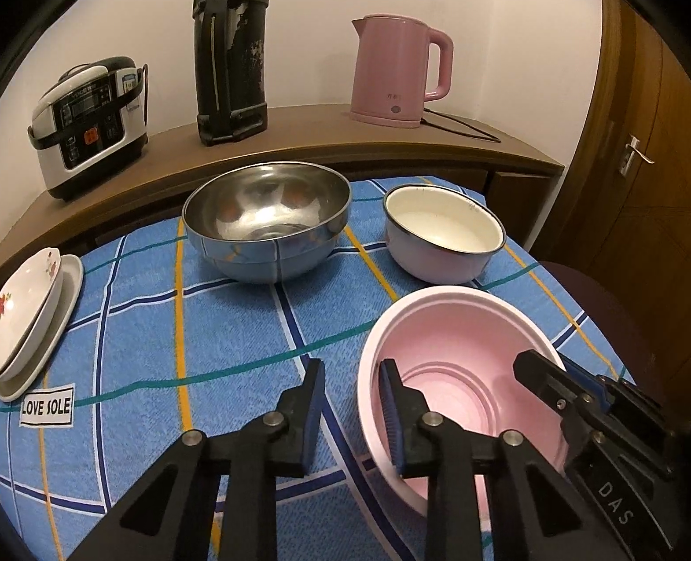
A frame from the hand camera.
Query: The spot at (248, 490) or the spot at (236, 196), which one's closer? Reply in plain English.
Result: Going with the spot at (248, 490).
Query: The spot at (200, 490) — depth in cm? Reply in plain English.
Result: Roughly 4.8 cm.
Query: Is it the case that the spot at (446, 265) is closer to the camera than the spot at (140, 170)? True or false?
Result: true
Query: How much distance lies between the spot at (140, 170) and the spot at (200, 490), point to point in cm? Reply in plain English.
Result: My estimate is 39.6 cm.
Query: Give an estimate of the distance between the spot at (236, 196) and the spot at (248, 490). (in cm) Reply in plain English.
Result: My estimate is 21.8 cm.
